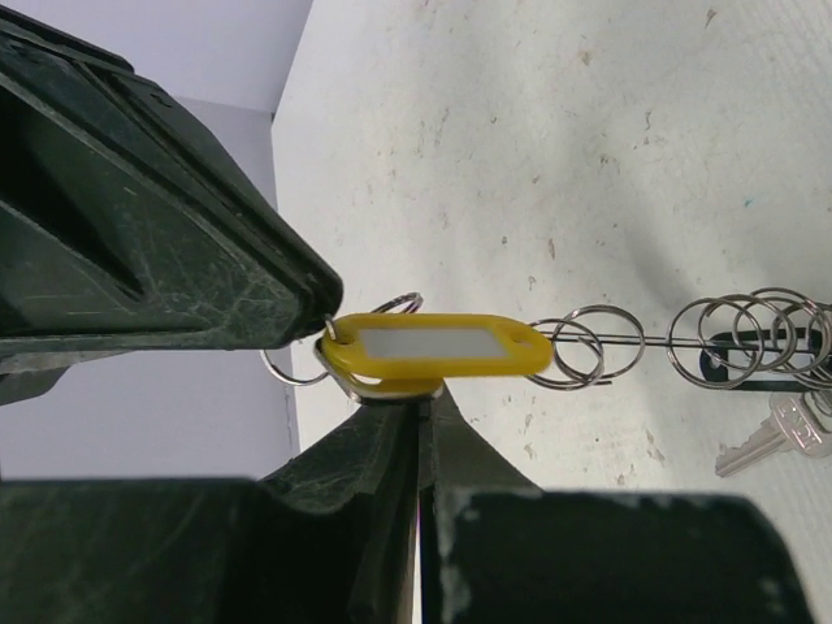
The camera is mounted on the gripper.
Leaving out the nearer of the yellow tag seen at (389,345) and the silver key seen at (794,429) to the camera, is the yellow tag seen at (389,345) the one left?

No

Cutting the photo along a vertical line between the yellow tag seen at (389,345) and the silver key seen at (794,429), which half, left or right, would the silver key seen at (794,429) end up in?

Right

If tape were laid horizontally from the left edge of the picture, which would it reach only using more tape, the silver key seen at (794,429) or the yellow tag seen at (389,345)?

The silver key

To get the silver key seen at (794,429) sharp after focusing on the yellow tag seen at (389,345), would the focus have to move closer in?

No

